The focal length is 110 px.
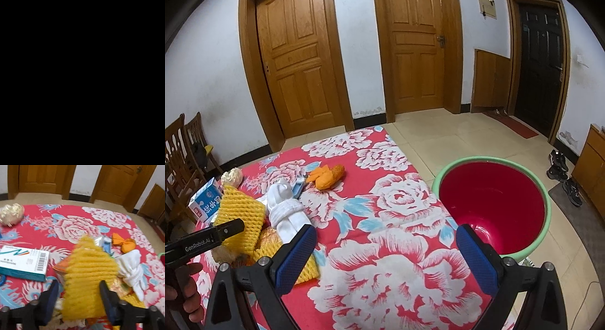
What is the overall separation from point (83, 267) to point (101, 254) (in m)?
0.025

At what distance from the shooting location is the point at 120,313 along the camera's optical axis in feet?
0.209

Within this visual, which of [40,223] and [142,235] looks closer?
[40,223]

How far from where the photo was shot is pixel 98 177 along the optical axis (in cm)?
134.4

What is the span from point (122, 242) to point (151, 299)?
0.154 metres

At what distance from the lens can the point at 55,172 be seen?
131.9cm

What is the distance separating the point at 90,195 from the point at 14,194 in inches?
49.24

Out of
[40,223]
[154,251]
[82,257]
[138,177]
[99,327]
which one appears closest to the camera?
[82,257]

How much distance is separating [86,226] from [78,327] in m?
0.233

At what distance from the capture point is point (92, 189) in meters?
1.508

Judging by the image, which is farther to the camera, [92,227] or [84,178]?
[84,178]

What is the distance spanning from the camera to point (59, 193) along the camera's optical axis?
1623 millimetres

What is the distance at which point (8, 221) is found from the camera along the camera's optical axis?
0.618ft

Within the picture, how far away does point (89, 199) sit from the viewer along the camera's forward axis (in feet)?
5.372

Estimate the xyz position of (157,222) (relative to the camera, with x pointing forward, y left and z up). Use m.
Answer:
(2.162, -1.938, 0.677)

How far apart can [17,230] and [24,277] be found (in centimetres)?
12.8

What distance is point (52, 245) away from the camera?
205 millimetres

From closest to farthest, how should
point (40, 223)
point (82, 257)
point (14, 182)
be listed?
point (82, 257) < point (40, 223) < point (14, 182)

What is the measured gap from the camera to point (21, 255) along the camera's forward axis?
146 millimetres

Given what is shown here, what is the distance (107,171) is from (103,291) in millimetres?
1969

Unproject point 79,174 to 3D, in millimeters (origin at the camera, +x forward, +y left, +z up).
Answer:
(1274, 37, 1063)

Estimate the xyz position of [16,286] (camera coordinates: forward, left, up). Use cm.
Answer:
(13.3, 10.3, -5.9)

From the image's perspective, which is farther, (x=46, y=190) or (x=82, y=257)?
(x=46, y=190)
